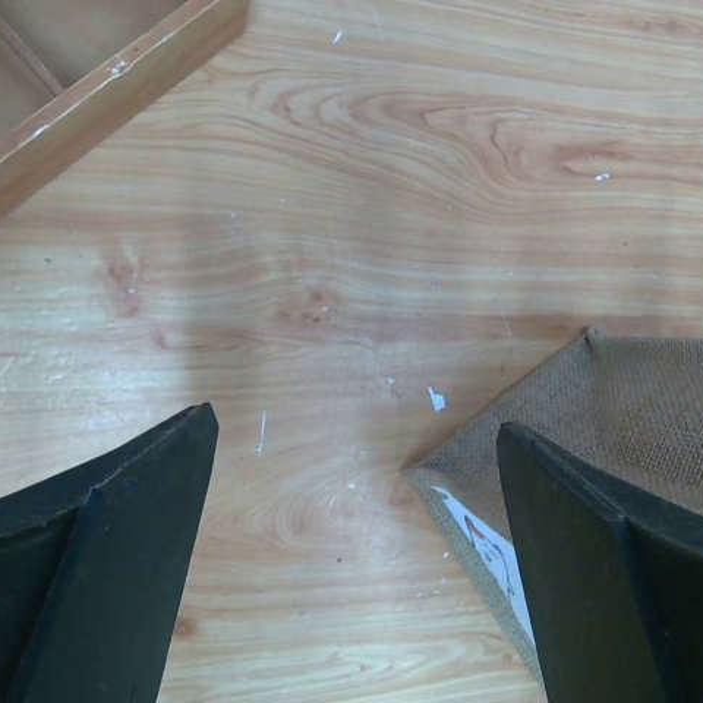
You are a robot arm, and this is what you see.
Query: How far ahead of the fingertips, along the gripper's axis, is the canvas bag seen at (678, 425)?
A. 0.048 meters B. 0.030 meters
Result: A. 0.048 meters
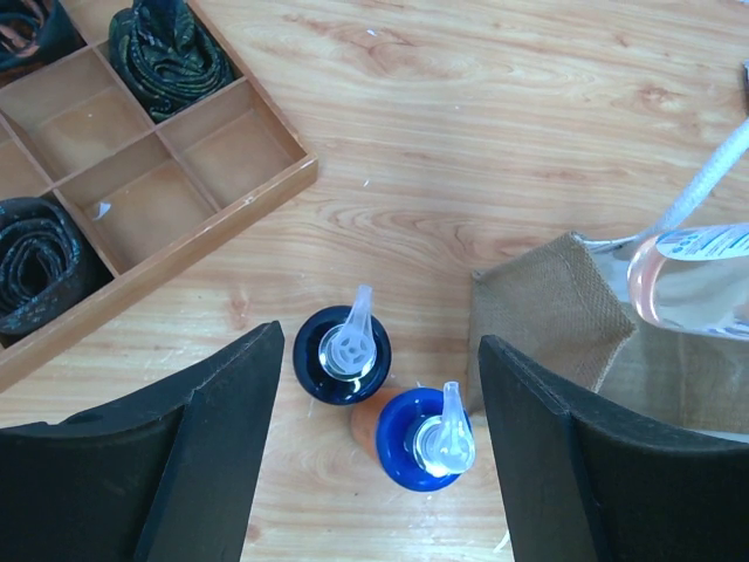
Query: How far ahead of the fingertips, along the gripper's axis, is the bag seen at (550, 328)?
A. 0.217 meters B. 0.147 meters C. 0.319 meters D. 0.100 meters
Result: D. 0.100 meters
